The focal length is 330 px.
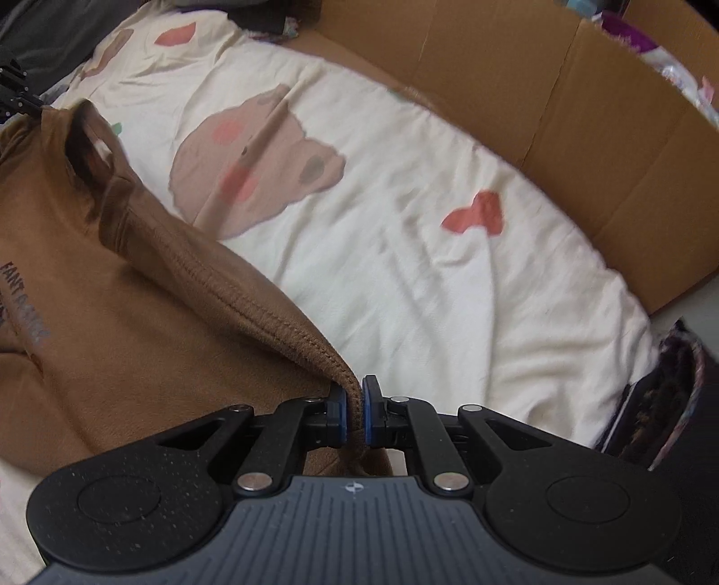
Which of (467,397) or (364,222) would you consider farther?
(364,222)

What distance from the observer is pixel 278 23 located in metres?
0.445

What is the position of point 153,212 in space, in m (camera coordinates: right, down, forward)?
(-0.110, -0.050, 0.152)

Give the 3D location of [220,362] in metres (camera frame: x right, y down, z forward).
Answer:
(-0.069, 0.030, 0.160)

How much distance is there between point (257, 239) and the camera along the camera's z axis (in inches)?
9.54

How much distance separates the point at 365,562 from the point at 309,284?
0.202 m

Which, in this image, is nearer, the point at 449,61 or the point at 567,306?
the point at 567,306

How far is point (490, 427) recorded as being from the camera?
80 millimetres

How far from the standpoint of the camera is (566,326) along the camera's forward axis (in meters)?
0.229

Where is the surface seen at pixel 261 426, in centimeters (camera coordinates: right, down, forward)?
(-2.5, 3.2, 8.1)

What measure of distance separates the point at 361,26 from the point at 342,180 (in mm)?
377

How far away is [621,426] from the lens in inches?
6.97

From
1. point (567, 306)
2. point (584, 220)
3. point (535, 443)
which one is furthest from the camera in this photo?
point (584, 220)

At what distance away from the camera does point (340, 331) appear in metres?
0.218

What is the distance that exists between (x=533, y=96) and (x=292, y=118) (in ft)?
0.844

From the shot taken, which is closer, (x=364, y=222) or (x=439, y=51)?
(x=364, y=222)

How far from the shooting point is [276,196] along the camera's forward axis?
26.3 centimetres

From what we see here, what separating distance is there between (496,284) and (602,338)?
0.107 metres

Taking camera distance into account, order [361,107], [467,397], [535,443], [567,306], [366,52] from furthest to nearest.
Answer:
[366,52]
[361,107]
[567,306]
[467,397]
[535,443]

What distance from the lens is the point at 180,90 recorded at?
1.083 ft

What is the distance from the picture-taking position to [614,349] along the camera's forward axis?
212 millimetres

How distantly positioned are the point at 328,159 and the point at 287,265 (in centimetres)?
12.2

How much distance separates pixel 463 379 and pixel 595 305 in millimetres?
149
